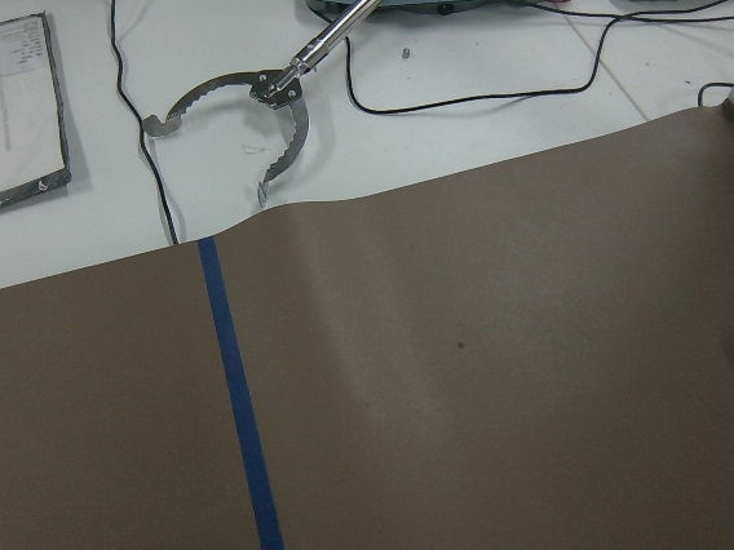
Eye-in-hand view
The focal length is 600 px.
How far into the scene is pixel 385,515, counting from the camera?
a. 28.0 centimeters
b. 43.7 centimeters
a

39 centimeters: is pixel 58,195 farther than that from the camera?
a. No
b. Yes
b

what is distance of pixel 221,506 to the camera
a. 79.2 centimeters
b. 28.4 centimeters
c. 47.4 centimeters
b

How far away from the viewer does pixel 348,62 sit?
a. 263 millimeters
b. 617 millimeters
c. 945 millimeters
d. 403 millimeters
b

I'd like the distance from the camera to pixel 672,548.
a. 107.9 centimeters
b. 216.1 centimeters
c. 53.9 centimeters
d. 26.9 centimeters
d

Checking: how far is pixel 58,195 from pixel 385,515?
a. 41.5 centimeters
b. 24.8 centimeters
a

